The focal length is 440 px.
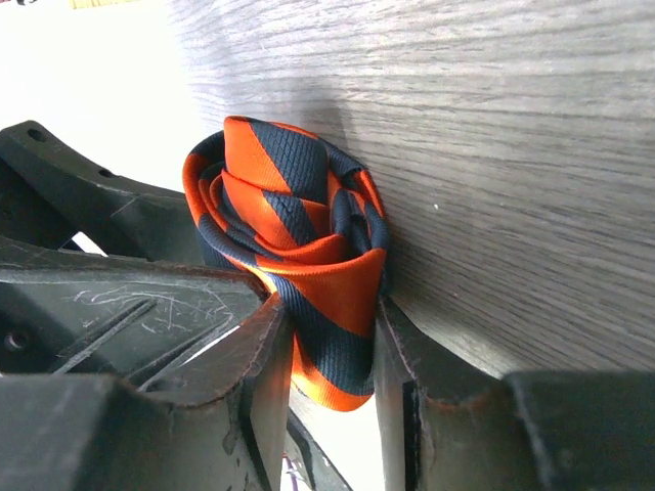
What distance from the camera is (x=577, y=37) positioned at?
0.224 ft

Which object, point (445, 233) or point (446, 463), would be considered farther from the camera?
point (445, 233)

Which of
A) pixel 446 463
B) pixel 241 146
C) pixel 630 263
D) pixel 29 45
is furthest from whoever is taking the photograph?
pixel 29 45

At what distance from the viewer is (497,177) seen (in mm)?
92

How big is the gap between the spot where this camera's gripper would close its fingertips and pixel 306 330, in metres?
0.023

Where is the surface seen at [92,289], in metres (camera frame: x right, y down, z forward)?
(-0.075, 0.014, 0.143)

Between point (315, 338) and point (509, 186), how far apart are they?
0.222ft

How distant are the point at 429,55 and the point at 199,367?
0.081 m

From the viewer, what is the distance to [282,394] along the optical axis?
0.319 ft

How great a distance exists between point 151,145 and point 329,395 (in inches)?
17.57

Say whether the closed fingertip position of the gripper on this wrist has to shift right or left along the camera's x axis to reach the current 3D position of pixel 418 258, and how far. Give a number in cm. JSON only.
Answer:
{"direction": "right", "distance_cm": 2.5}

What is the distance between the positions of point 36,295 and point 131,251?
0.191 feet

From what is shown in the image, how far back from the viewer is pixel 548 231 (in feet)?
0.283

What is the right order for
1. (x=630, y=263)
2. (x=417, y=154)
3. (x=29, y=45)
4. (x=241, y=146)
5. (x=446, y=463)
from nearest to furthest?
(x=446, y=463), (x=630, y=263), (x=417, y=154), (x=241, y=146), (x=29, y=45)

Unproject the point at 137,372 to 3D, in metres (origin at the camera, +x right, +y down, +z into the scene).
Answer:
(-0.067, 0.045, 0.157)

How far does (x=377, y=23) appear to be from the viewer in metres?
0.107

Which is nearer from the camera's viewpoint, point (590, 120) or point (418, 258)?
point (590, 120)

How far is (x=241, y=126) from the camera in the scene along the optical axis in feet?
0.440

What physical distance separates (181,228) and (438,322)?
119mm

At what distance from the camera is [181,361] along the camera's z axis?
0.153 meters

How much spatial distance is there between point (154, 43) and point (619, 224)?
1.059 feet

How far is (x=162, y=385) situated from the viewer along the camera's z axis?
0.239ft

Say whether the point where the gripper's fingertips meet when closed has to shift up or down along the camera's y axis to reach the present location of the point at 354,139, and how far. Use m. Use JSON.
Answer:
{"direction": "up", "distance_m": 0.052}

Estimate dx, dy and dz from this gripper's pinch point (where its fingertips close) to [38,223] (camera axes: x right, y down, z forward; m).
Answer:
(-0.121, -0.029, 0.036)

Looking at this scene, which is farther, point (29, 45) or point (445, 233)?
point (29, 45)

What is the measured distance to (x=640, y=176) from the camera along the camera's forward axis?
0.068 m

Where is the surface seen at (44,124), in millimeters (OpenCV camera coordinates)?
(-343, -147, 545)
